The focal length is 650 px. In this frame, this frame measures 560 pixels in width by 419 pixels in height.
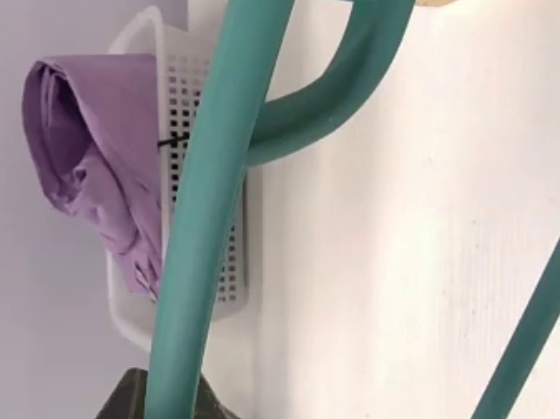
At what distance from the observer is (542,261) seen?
0.364 m

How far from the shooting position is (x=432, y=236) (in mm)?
441

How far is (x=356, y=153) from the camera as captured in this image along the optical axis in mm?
522

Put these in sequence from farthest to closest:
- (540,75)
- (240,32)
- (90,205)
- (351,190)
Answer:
(90,205), (351,190), (540,75), (240,32)

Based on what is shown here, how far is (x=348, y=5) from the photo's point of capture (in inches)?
21.13

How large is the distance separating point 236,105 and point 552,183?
1.015 feet

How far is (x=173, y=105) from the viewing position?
0.633 m

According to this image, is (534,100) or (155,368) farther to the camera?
(534,100)

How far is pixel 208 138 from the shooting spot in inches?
3.43

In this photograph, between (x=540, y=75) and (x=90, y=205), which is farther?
(x=90, y=205)

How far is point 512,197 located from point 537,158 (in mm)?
25

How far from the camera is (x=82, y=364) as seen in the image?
0.874 metres

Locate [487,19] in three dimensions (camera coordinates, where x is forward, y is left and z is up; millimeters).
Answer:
(405, -115, 106)

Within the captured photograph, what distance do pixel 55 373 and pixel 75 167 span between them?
38.9cm

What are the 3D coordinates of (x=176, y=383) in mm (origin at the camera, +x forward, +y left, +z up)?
(92, 15, -25)

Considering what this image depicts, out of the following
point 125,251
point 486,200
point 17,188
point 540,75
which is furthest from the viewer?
point 17,188

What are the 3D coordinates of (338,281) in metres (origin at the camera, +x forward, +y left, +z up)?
(0.543, -0.046, -0.060)

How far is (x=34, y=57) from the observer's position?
854 mm

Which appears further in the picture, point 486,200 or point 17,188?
point 17,188

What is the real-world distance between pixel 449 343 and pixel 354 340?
0.355ft

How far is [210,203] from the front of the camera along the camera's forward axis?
88 millimetres

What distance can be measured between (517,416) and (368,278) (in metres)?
0.160

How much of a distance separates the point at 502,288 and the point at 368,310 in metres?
0.134
